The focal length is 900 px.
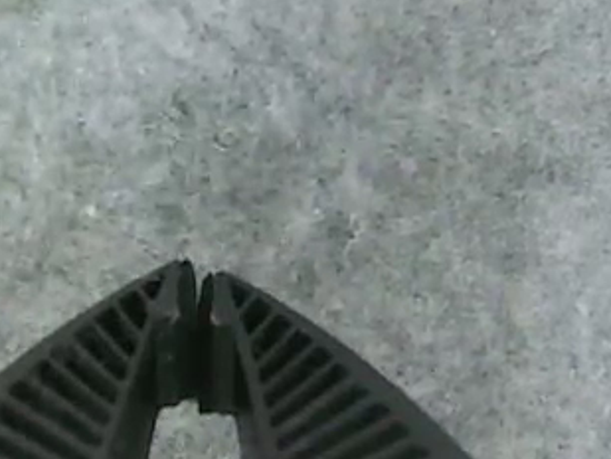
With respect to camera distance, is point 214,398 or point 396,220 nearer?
point 214,398

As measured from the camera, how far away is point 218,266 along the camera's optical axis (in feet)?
0.492

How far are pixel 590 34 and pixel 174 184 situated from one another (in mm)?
79

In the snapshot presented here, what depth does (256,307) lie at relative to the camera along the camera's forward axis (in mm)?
123

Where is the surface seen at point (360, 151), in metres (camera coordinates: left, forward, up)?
(-0.009, 0.154, 0.013)

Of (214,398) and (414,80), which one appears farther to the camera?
(414,80)

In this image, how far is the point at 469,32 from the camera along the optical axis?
0.519 feet

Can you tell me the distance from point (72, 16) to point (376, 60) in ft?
0.173

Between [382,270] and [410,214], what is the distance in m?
0.011

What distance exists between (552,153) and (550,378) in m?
0.038

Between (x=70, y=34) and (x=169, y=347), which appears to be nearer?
(x=169, y=347)

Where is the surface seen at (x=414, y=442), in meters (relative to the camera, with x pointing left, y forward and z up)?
(-0.011, 0.097, -0.022)

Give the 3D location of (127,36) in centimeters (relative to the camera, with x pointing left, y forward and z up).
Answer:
(3.0, 14.7, 3.2)

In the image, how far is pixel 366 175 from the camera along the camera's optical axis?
0.507 ft

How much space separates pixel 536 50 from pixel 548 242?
3.4cm

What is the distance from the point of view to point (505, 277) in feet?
0.519

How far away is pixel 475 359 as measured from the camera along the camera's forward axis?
15.8 cm

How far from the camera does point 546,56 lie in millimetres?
161

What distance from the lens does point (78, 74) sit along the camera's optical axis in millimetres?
146

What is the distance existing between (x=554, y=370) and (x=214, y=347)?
0.068 meters

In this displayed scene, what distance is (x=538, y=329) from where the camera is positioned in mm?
159
